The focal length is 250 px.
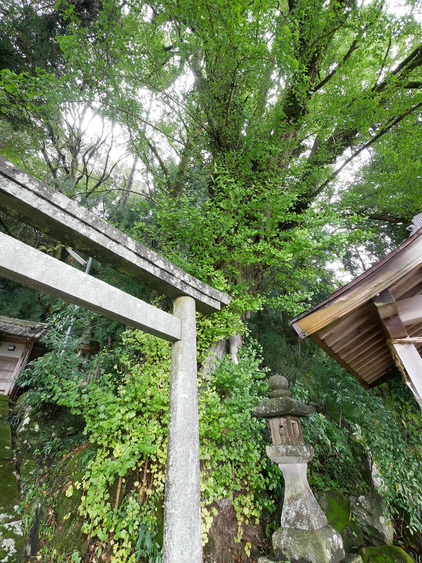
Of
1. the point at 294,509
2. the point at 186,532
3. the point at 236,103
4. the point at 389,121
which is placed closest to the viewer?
the point at 186,532

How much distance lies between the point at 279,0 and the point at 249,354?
907cm

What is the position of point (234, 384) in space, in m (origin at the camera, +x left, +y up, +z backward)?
(-0.40, -1.72, -4.14)

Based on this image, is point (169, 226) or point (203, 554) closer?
point (203, 554)

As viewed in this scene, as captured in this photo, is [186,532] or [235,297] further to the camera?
[235,297]

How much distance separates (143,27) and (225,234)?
5.09 metres

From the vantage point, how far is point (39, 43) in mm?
5848

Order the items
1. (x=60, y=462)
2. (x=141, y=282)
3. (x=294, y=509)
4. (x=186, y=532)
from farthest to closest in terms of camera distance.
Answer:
(x=60, y=462) > (x=294, y=509) > (x=141, y=282) > (x=186, y=532)

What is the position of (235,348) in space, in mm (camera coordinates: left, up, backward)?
(-495, -1384, -5094)

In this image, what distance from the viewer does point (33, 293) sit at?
915cm

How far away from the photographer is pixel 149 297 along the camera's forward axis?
651cm

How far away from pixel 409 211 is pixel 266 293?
4879mm

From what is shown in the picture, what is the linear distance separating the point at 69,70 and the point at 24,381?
22.5ft

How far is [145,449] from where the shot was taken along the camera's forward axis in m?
3.14

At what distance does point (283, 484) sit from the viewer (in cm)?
402

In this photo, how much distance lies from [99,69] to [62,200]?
5277 mm

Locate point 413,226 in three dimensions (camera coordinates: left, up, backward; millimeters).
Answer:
(-2202, 602, -2693)

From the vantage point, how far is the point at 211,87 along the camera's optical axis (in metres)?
5.46

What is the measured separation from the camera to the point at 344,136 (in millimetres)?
6785

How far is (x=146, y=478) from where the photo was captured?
341cm

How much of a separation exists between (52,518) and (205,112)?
8.09 m

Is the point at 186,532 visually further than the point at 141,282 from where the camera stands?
No

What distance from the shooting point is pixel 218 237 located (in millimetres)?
5184
